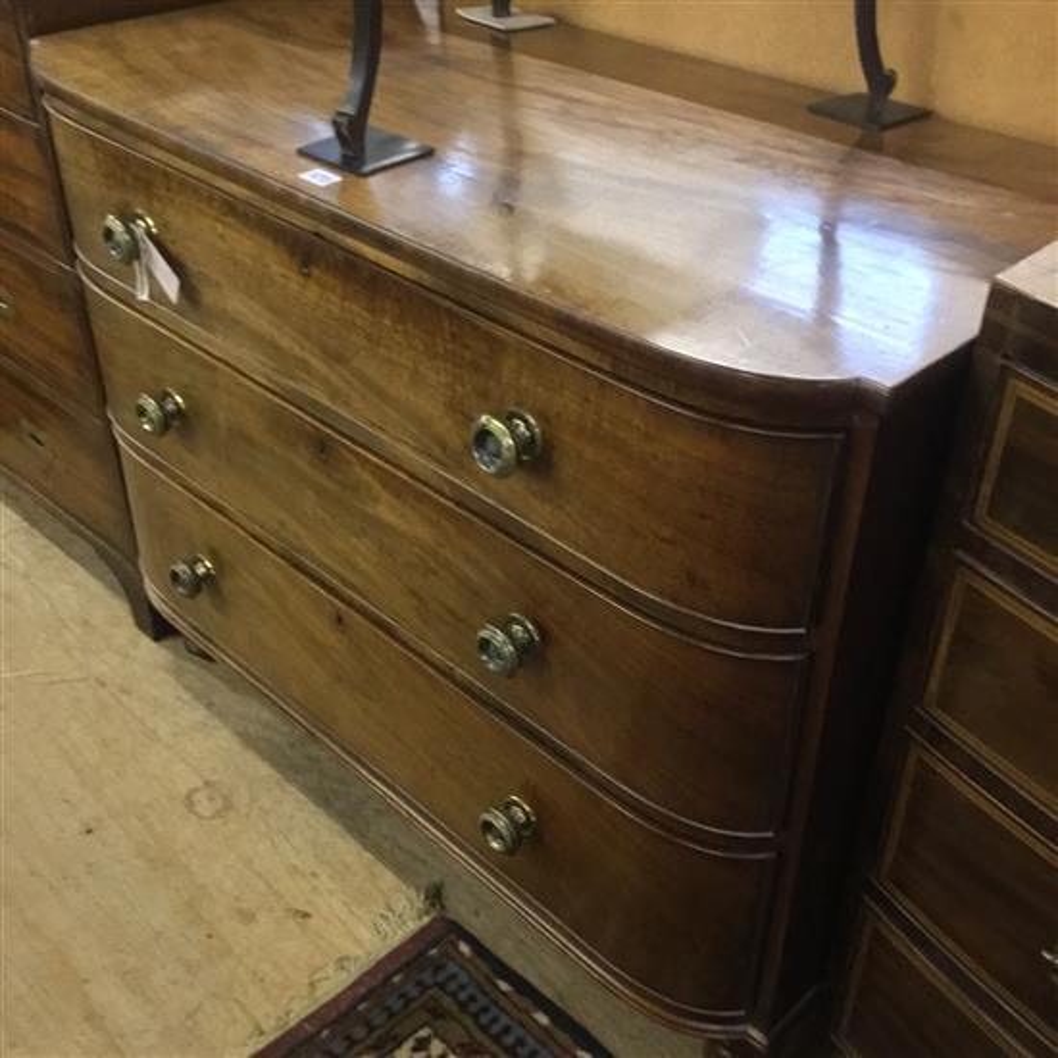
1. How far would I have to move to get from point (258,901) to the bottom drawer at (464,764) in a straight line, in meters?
0.386m
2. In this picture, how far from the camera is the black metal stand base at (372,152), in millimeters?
1922mm
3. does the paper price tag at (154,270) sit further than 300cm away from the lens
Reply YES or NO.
NO
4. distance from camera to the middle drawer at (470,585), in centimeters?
192.8cm
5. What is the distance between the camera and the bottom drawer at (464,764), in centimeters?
207.2cm
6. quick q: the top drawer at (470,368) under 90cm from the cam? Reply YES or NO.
NO
